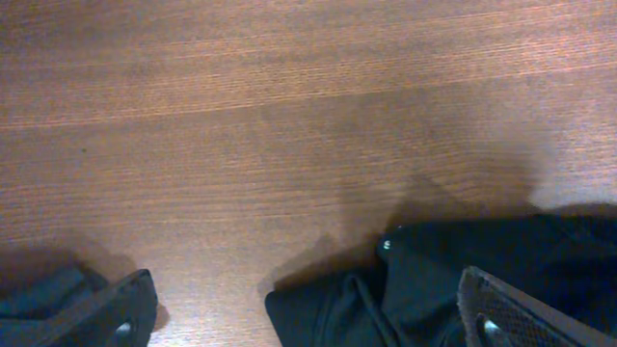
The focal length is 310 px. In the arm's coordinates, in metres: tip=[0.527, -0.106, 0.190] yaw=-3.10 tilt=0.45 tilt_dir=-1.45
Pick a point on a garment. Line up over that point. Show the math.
Garment: pixel (382, 305)
Where the gripper would land: (315, 209)
Offset right in the image ≈ 0.055 m
Offset up in the image ≈ -0.072 m
Image right, in the arm's axes = (cos(yaw), sin(yaw)) = (cos(-3.10), sin(-3.10)) = (-0.999, -0.042)
Image up, in the arm's axes = (-sin(yaw), cos(yaw)) = (0.042, -0.999)
Move = offset right * image right + offset up * image up = 0.055 * (-0.999, -0.042) + (-0.072) * (0.042, -0.999) = (-0.058, 0.070) m
Target = tip + move = (0.527, -0.106) + (-0.058, 0.070) = (0.469, -0.036) m
Length of the move = sqrt((-0.058)^2 + 0.070^2) = 0.091 m
Lined up before the move (within 0.02 m)? 0.091 >= 0.02, so no
